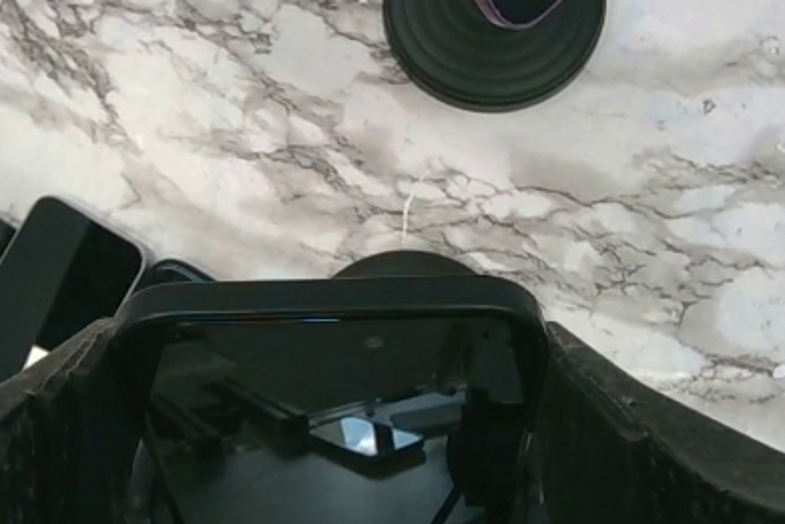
Operator: Left/right offset of the phone stand at x=480, y=67 with respect to the end effector? [m] No need to be exact.
Robot: Right: 0.07 meters.
Operator: Along the approach vector, what's the offset from the TCP to the phone stand at x=480, y=67? [m] No need to be exact.
Robot: 0.23 meters.
